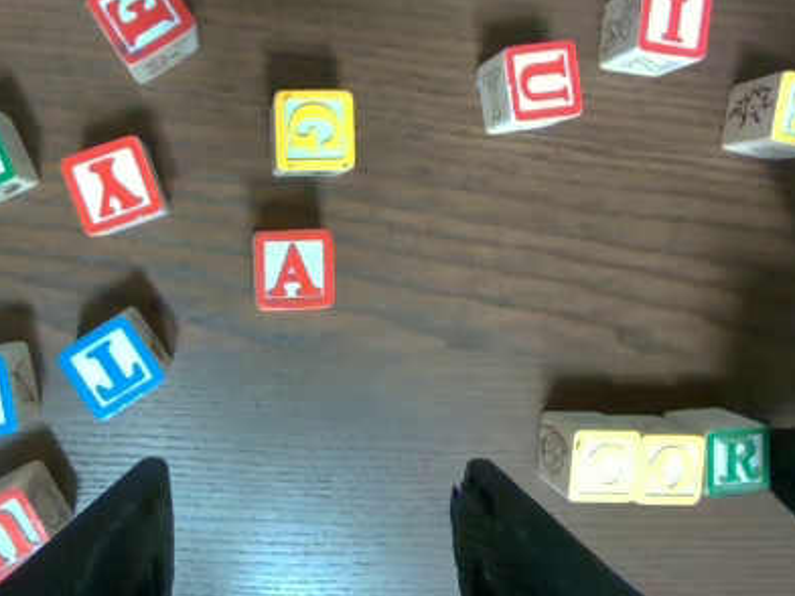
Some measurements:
Is the 3 in opening of the gripper too small for the yellow block at 315,144?

Nope.

Tell me whether the yellow block at 315,144 is left or right of the green-lettered block at 735,434 in the image.

left

To reach the yellow block at 315,144 in this image, which way should the green-lettered block at 735,434 go vertically?

up

